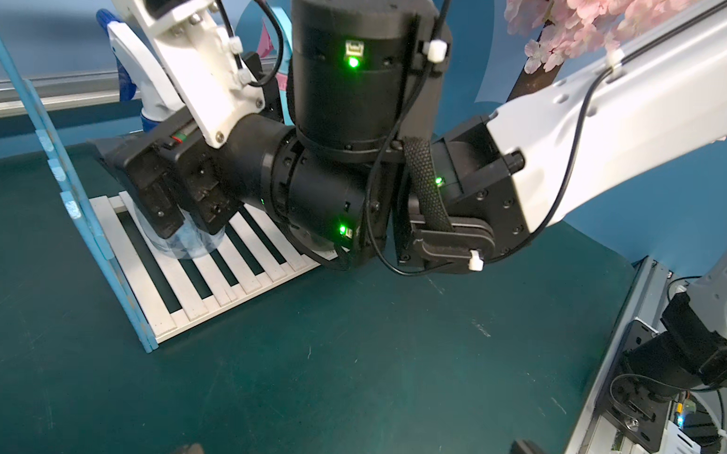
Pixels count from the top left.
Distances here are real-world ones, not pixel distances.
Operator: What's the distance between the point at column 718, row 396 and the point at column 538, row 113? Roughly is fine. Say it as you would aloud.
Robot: fifty-three centimetres
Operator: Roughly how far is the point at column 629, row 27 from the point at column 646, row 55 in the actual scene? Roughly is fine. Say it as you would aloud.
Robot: thirty-five centimetres
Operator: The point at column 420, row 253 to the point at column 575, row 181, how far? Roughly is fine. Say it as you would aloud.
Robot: nine centimetres
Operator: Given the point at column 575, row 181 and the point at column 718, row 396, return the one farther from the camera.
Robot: the point at column 718, row 396
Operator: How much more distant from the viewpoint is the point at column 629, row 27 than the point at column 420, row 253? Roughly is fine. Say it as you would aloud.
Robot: twenty-four centimetres
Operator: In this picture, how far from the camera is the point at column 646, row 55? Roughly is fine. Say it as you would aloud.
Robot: sixteen centimetres
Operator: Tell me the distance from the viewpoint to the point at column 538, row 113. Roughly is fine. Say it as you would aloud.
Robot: seventeen centimetres
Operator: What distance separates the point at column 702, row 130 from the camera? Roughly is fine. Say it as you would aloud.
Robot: sixteen centimetres
